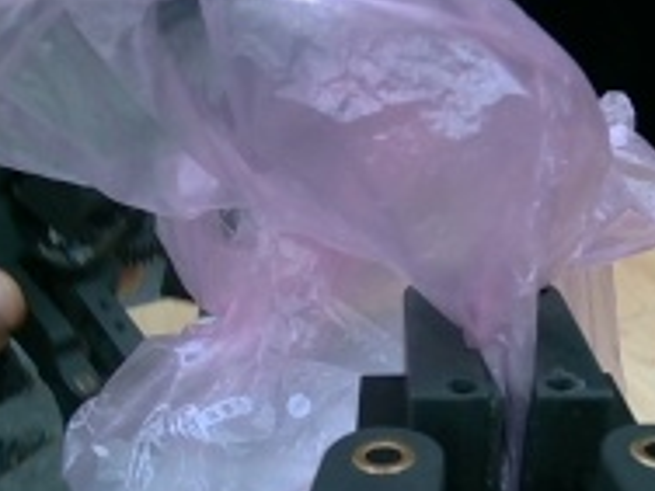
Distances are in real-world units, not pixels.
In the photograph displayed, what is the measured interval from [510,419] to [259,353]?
80 mm

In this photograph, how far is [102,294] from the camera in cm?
26.8

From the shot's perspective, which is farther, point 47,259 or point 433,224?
point 47,259

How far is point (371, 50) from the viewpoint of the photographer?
0.09 m

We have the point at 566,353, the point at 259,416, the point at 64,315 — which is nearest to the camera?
the point at 566,353

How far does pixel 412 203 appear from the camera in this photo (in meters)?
0.10

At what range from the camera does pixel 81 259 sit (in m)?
0.27

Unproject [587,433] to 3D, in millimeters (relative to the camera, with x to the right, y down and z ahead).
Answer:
(27, 20, 75)

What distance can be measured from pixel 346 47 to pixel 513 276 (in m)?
0.04

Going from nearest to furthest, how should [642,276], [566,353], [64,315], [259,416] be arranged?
[566,353], [259,416], [64,315], [642,276]

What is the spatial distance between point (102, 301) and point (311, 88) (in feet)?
0.62

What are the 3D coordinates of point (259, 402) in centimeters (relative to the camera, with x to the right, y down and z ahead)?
(-1.3, 3.1, 15.0)

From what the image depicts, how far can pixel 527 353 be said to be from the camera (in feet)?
0.28

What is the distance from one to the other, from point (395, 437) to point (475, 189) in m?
0.03

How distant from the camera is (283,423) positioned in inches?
5.68

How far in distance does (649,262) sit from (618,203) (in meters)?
0.49

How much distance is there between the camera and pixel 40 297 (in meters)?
0.26

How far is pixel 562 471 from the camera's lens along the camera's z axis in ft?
0.25

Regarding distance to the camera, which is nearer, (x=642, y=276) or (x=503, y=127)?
(x=503, y=127)

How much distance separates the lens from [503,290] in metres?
0.09

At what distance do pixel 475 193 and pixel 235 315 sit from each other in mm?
81

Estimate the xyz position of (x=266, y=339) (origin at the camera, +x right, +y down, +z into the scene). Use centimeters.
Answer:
(-1.2, 1.9, 15.4)

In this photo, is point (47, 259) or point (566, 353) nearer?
point (566, 353)
